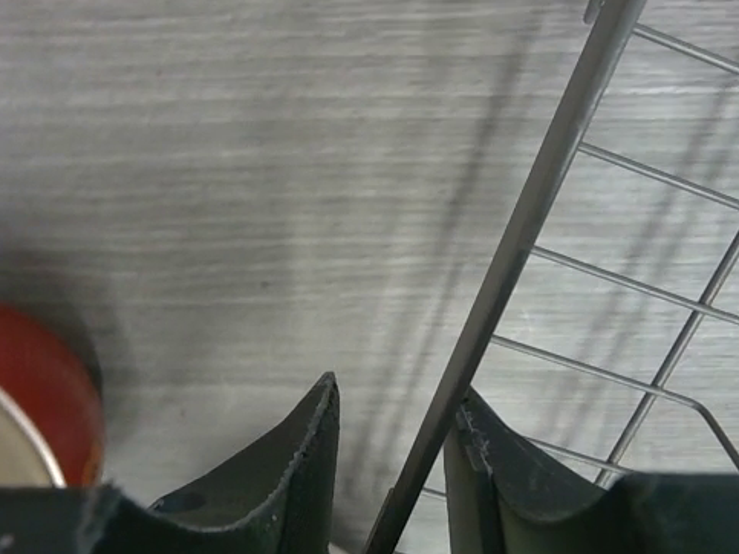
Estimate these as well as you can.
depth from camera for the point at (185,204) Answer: Approx. 205 mm.
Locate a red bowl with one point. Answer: (25,381)
